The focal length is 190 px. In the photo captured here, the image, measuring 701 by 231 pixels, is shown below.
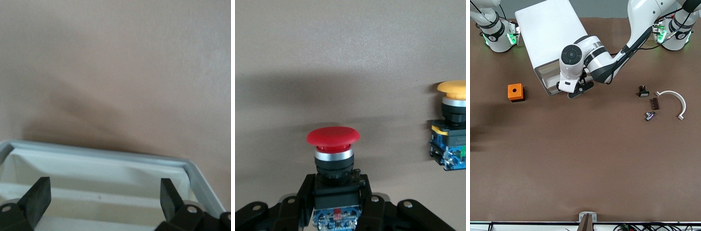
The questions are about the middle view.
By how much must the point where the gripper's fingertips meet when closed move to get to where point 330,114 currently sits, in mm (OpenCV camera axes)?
(-6, -61, 7)

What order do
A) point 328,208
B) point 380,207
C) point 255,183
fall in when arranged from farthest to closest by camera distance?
point 255,183 > point 328,208 > point 380,207

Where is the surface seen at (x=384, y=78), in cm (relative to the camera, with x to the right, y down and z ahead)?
(3.1, -3.3, 16.6)

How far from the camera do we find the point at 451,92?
152 mm

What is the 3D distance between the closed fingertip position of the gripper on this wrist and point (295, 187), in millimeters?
51

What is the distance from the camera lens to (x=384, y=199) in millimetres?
178

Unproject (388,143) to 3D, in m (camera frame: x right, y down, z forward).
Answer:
(0.037, 0.027, 0.182)

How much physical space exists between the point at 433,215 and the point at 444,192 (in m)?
0.12

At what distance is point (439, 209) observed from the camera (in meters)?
0.21

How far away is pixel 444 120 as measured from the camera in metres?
0.17

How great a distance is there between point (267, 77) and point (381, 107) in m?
0.10

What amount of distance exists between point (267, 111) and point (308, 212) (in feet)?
0.30

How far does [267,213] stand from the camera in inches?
4.27

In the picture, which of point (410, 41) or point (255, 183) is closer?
point (410, 41)

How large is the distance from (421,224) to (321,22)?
0.507 feet

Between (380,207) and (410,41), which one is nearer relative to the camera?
(380,207)

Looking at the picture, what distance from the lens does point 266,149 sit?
0.17 m

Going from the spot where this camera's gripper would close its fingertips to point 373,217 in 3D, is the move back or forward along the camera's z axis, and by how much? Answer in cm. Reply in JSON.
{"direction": "back", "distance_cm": 7.2}

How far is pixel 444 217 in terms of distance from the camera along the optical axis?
0.21m

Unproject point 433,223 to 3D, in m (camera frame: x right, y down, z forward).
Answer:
(0.041, 0.054, 0.092)

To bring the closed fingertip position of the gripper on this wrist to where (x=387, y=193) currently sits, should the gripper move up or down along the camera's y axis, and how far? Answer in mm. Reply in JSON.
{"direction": "down", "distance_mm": 22}

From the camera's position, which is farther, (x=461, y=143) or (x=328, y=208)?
(x=461, y=143)

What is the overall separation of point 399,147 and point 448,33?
111mm

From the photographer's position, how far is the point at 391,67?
164 mm

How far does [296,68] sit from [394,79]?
0.282ft

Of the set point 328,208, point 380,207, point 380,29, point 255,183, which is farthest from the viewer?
point 255,183

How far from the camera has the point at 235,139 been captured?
0.555ft
